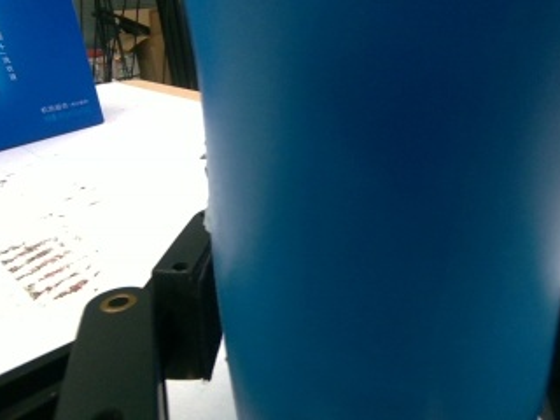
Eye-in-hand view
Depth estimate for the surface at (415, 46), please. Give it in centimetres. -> That's 3.6 centimetres.
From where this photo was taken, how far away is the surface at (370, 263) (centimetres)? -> That's 4.6 centimetres.
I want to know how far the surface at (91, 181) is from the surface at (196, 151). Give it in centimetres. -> About 9.1 centimetres apart.
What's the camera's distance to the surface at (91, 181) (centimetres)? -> I'd say 31.0 centimetres.
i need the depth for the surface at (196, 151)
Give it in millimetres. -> I'd estimate 354 millimetres.
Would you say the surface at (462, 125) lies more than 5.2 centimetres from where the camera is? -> Nope
